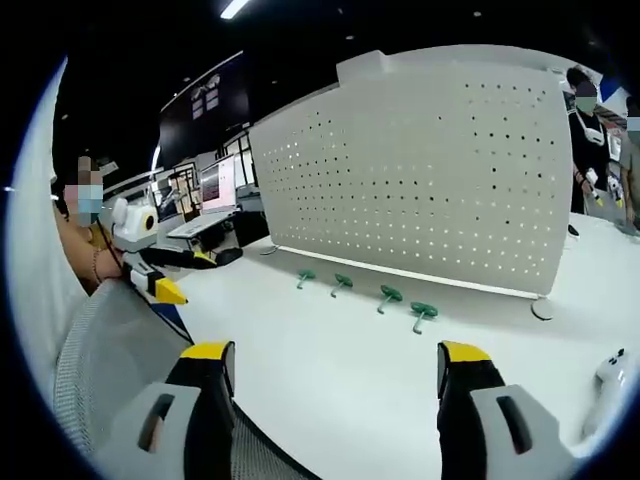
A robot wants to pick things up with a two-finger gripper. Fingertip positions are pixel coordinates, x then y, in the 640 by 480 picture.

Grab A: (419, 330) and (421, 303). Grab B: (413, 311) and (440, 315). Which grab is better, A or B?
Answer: A

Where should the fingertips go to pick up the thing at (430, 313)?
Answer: [[409, 333], [422, 301]]

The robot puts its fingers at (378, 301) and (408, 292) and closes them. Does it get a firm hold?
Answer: Yes

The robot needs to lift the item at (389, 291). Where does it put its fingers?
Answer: [[386, 305], [398, 288]]

